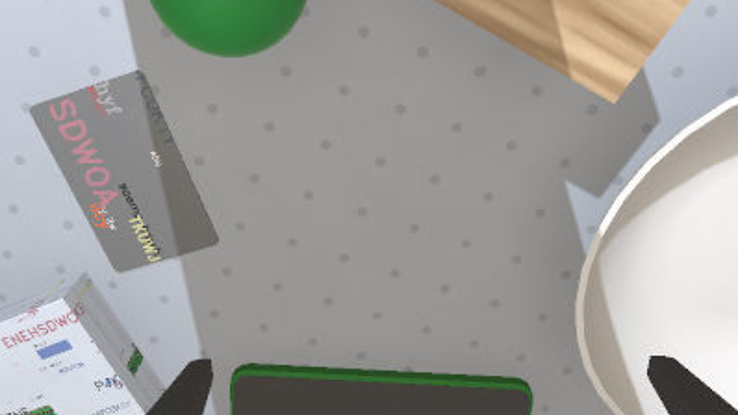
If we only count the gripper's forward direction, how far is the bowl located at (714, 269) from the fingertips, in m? 0.162 m
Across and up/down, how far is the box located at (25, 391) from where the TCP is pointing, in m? Left: 0.168 m; down: 0.140 m
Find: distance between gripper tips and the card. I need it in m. 0.206 m
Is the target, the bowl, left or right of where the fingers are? Right
